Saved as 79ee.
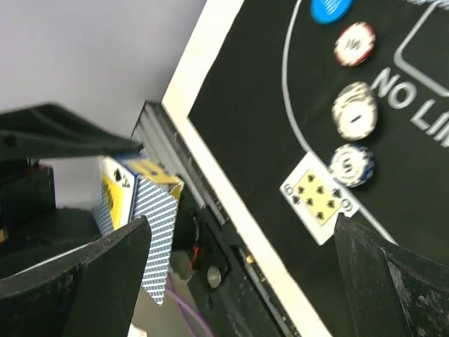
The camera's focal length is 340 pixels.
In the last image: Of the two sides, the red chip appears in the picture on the right.
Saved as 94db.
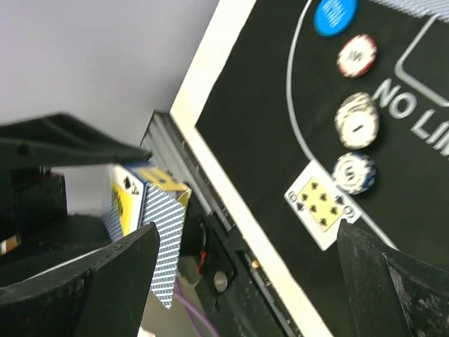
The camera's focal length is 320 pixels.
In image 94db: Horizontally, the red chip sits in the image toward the right.
